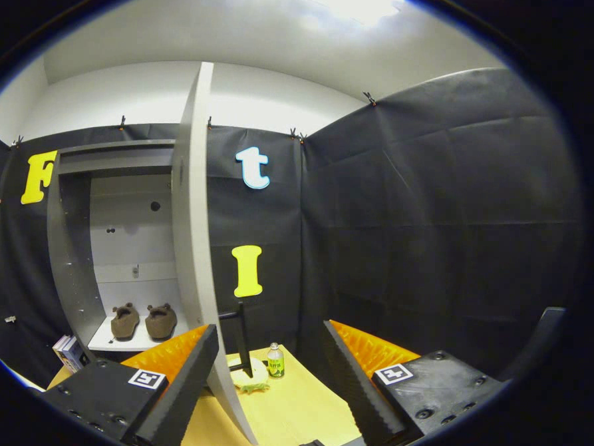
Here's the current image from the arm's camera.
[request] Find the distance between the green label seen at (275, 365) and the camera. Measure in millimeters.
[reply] 501
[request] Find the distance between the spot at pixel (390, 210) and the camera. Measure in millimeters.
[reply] 860
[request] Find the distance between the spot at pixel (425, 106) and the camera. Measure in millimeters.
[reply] 654
